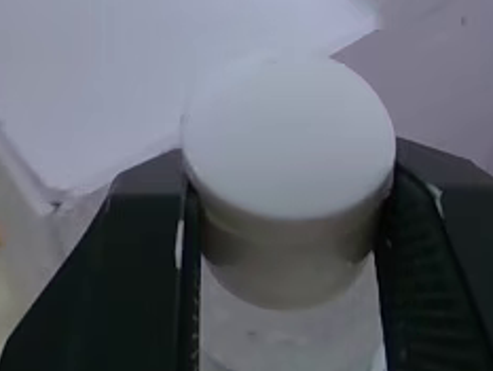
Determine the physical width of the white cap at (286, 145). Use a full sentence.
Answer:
A grasp on the white cap at (286, 145) requires a jaw opening of about 20 mm.
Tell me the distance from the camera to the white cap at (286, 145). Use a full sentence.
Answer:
The camera is separated from the white cap at (286, 145) by 90 mm.
